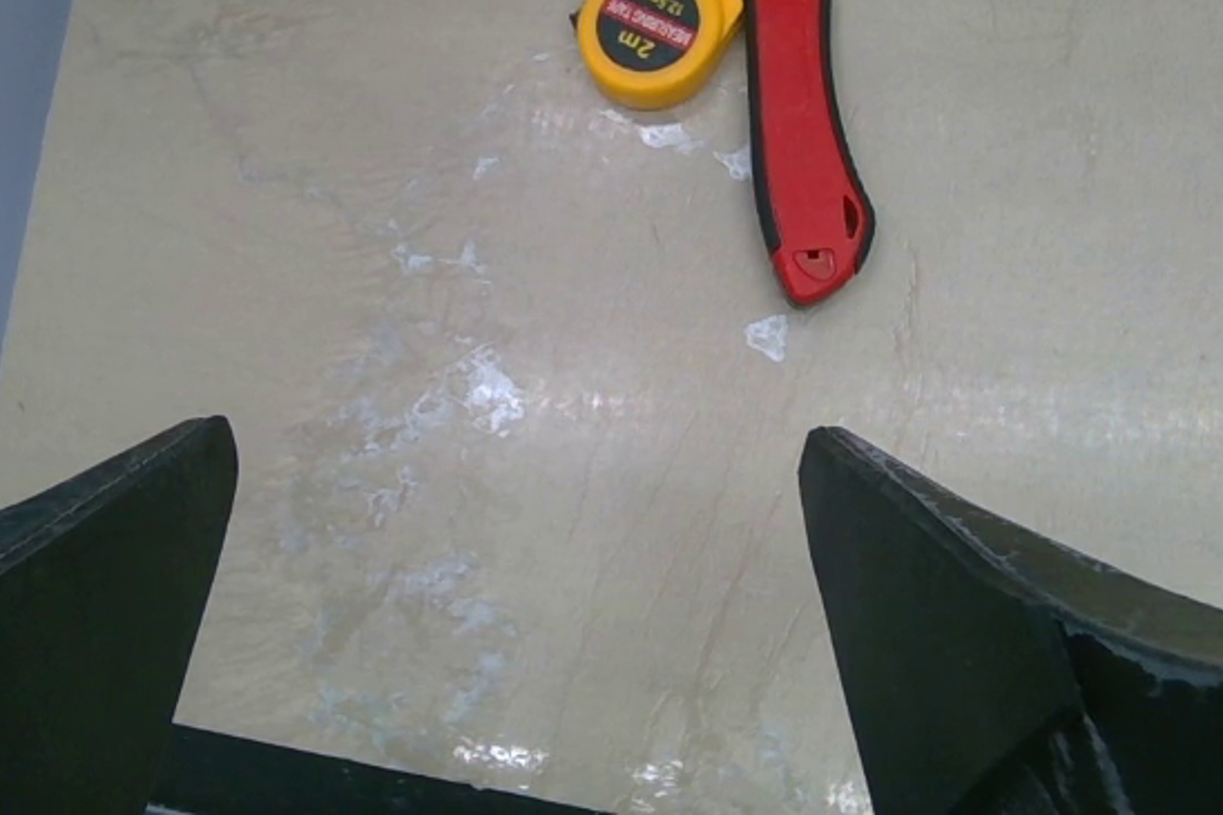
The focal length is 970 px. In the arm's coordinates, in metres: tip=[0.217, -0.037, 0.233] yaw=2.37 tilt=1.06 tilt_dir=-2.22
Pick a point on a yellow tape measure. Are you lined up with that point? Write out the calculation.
Yellow tape measure: pixel (655, 23)
Where the gripper would land if lowered vertically: (666, 468)
Error right in the picture ≈ 0.002 m
Error up in the picture ≈ 0.169 m
Picture right, in the arm's axes = (cos(yaw), sin(yaw)) = (cos(2.37), sin(2.37)) = (-0.717, 0.697)
Picture up, in the arm's axes = (-sin(yaw), cos(yaw)) = (-0.697, -0.717)
Move = error right × picture right + error up × picture up = 0.002 × (-0.717, 0.697) + 0.169 × (-0.697, -0.717) = (-0.119, -0.120) m
Target = tip + move = (0.217, -0.037) + (-0.119, -0.120) = (0.098, -0.157) m
Length of the move = √((-0.119)² + (-0.120)²) = 0.169 m
Lined up (within 0.02 m)? 0.169 ≥ 0.02, so no
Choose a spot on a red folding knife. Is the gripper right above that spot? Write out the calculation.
Red folding knife: pixel (800, 123)
Where the gripper would land if lowered vertically: (666, 468)
Error right in the picture ≈ 0.055 m
Error up in the picture ≈ 0.124 m
Picture right, in the arm's axes = (cos(yaw), sin(yaw)) = (cos(2.37), sin(2.37)) = (-0.717, 0.697)
Picture up, in the arm's axes = (-sin(yaw), cos(yaw)) = (-0.697, -0.717)
Move = error right × picture right + error up × picture up = 0.055 × (-0.717, 0.697) + 0.124 × (-0.697, -0.717) = (-0.126, -0.051) m
Target = tip + move = (0.217, -0.037) + (-0.126, -0.051) = (0.091, -0.088) m
Length of the move = √((-0.126)² + (-0.051)²) = 0.136 m
Lined up (within 0.02 m)? 0.136 ≥ 0.02, so no
